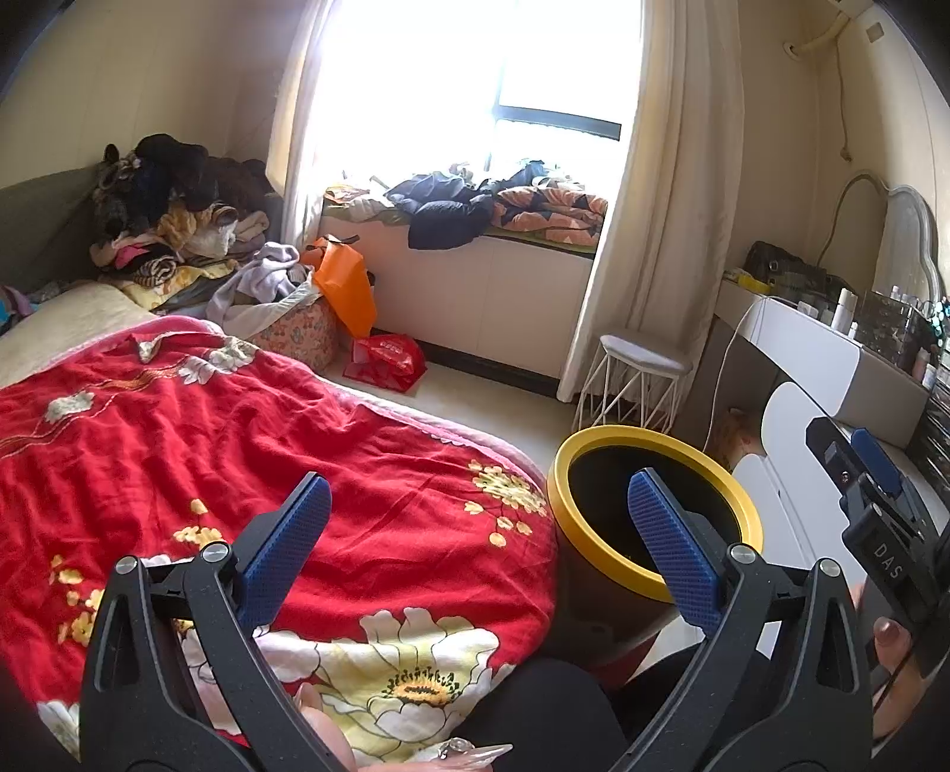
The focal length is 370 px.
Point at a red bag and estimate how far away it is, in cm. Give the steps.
Pixel: (390, 363)
Opposite edges: (351, 349), (425, 370)
Size in the image = √((425 − 351)² + (370 − 349)²) = 77 px
Physical size ≈ 34.5 cm
Depth = focal length × physical size / size in the image = 370 × 34.5 / 77 = 165.8 cm
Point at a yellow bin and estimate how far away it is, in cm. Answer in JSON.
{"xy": [615, 601], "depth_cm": 28.2}
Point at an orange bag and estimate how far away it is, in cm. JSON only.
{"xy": [341, 277], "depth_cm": 141.7}
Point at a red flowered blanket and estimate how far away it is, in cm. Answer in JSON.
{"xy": [430, 631], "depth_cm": 21.1}
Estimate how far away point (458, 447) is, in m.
0.398
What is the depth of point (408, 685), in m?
0.158
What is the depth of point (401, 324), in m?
1.757
